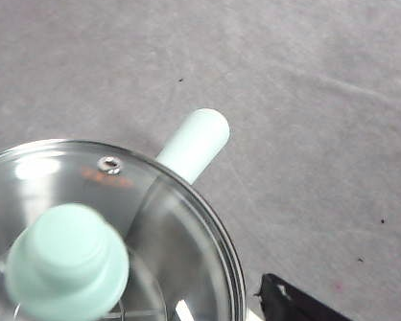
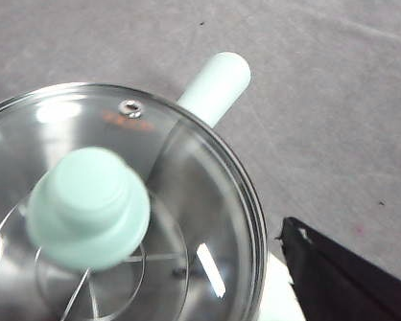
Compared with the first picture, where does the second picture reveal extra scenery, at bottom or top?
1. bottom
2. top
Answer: 1. bottom
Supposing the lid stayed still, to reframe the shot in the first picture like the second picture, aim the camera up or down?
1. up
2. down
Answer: 2. down
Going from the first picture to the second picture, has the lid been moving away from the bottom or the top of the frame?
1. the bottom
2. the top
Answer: 1. the bottom
